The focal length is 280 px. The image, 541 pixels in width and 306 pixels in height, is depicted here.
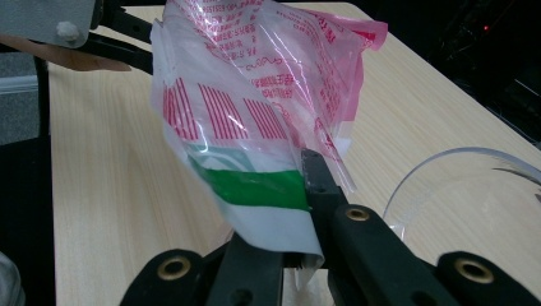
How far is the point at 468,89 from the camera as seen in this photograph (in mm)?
1615

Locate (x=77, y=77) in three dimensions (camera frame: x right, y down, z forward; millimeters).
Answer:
(-235, -92, 335)

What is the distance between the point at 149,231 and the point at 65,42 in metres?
0.16

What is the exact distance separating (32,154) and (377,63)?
0.53 metres

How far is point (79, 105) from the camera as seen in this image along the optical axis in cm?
30.8

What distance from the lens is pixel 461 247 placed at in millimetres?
277

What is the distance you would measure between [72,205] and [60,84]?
0.17 metres

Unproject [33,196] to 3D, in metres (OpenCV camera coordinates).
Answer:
(-0.270, 0.051, 0.315)

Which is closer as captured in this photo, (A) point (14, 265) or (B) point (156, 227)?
(B) point (156, 227)

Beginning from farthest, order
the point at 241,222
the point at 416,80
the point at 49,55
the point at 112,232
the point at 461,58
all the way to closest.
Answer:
the point at 461,58, the point at 416,80, the point at 112,232, the point at 49,55, the point at 241,222

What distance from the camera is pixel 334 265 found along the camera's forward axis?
73 millimetres

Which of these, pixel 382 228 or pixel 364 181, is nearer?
pixel 382 228

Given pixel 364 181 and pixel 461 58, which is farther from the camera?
pixel 461 58

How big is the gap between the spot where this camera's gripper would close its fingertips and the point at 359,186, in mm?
213

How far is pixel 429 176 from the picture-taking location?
130 millimetres

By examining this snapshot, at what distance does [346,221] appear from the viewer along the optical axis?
0.07 meters

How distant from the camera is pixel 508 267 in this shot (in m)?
0.27

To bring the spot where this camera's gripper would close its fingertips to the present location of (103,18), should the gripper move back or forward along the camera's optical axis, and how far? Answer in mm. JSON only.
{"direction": "forward", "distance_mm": 25}

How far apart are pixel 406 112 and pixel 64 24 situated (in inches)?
16.10

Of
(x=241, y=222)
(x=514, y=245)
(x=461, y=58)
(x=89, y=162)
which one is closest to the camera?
(x=241, y=222)

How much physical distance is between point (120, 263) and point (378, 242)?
218mm

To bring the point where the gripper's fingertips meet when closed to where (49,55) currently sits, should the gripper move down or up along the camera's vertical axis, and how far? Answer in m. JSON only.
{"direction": "up", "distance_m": 0.060}

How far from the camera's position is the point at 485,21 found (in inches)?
62.22

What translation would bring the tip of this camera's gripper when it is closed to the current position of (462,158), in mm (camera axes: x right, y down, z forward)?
(71, -4, 3)

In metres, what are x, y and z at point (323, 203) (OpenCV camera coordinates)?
(0.016, 0.015, 0.081)

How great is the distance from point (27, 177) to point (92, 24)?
29.7 cm

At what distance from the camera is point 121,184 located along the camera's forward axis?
25.7 centimetres
